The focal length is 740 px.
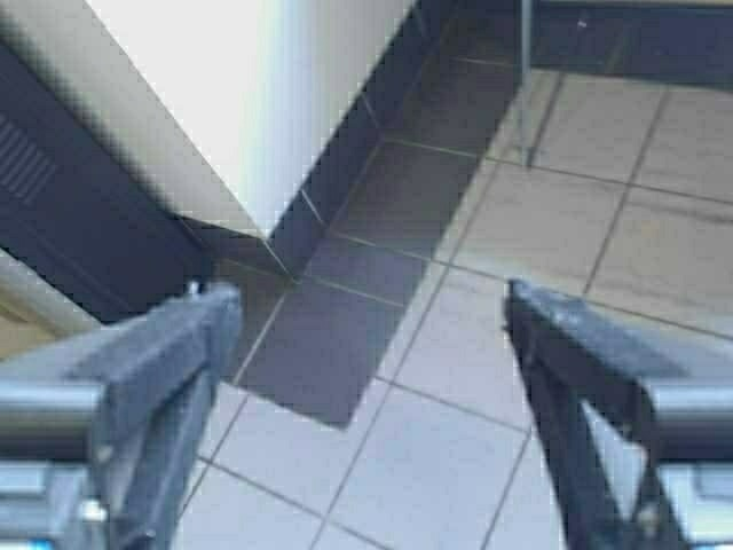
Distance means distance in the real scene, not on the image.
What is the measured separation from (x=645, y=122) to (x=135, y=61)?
3.393 ft

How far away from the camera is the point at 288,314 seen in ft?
5.098

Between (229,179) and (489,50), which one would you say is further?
(489,50)

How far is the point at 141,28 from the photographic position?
1.040m

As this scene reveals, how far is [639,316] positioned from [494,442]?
355mm

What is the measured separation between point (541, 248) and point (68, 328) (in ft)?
3.030

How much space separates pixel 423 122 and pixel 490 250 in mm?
383

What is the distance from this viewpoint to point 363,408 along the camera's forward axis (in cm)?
141.8

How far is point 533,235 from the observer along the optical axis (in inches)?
59.30

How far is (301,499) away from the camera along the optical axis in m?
1.360

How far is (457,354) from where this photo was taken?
1.424 meters

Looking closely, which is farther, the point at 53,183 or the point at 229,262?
the point at 229,262

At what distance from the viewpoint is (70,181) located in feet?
4.192

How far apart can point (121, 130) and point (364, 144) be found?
0.542m

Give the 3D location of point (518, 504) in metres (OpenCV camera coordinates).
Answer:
(0.203, 0.426, 1.265)

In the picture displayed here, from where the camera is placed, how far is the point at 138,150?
4.445 ft

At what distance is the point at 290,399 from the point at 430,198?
0.518 m

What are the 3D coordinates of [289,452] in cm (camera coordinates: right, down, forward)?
(-21.2, 37.5, 141.4)

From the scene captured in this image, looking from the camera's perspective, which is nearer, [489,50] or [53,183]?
[53,183]

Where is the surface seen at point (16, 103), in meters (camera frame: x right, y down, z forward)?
(-0.602, -0.241, 1.154)

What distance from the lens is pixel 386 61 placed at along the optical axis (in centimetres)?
162.8
